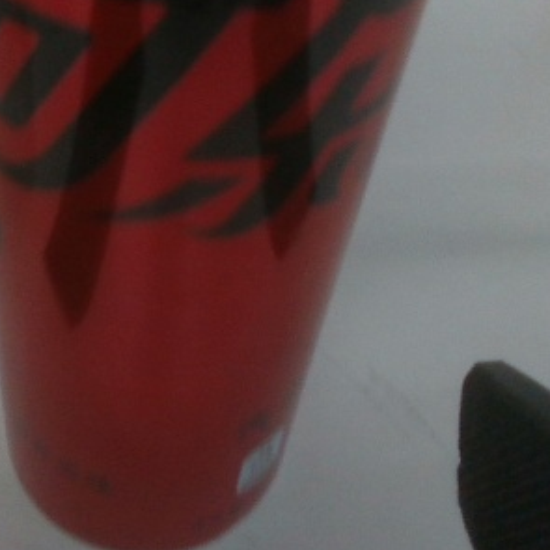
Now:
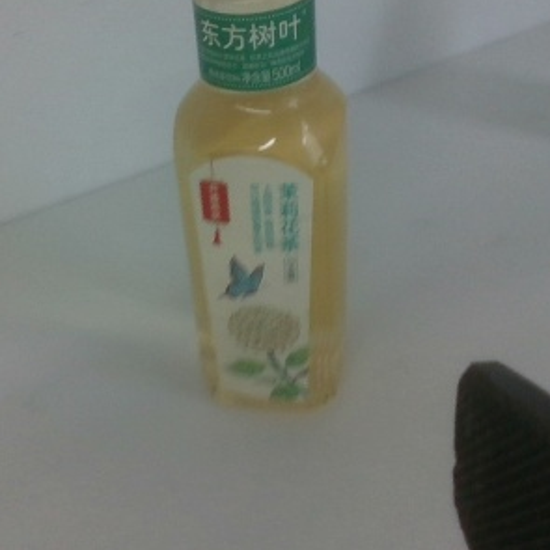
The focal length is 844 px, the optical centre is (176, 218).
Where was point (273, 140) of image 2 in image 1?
out of view
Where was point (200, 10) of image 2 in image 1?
out of view
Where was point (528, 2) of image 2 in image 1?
out of view
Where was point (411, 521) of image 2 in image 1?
out of view
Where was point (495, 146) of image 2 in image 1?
out of view
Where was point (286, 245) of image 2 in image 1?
out of view
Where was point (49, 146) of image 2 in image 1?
out of view
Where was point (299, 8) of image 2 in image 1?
out of view
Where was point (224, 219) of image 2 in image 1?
out of view
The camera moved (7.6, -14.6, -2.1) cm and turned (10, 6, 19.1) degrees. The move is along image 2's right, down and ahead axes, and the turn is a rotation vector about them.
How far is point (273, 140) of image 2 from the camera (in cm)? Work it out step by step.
Same point in image 1: out of view, so can't triangulate
Estimated depth: about 28.1 cm
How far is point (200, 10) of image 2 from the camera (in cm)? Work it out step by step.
Same point in image 1: out of view, so can't triangulate
Estimated depth: about 27.0 cm
